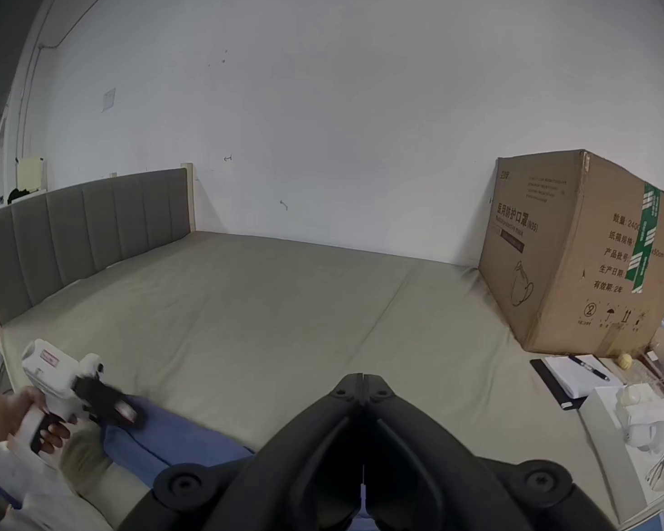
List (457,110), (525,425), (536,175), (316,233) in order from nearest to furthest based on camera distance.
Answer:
(525,425) → (536,175) → (457,110) → (316,233)

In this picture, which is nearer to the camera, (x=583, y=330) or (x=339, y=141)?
(x=583, y=330)

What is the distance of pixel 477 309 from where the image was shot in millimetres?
684

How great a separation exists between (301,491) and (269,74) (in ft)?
4.538

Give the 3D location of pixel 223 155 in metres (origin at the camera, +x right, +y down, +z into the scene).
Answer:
(-0.578, -0.568, 1.205)

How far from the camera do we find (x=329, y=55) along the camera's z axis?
0.899 meters

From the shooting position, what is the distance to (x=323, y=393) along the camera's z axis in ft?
1.317

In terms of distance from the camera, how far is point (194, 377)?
0.406 meters

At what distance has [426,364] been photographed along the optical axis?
47.1 centimetres

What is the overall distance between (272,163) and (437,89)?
2.648 feet

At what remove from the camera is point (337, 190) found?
1109 millimetres

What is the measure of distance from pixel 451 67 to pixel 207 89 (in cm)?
121.8

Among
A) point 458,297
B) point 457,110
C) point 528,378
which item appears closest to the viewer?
point 528,378

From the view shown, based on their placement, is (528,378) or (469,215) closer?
(528,378)

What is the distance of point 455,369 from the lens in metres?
0.453

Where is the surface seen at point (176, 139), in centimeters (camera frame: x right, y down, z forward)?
(-93.8, -73.8, 124.7)

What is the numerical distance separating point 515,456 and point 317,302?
573mm

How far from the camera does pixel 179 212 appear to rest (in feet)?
4.046

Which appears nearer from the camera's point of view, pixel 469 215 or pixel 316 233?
pixel 469 215

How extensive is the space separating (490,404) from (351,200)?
0.945 meters

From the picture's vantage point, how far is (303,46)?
910mm

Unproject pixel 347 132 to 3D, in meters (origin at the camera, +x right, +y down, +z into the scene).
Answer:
(0.057, -0.566, 1.010)

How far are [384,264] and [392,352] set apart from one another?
52.7cm
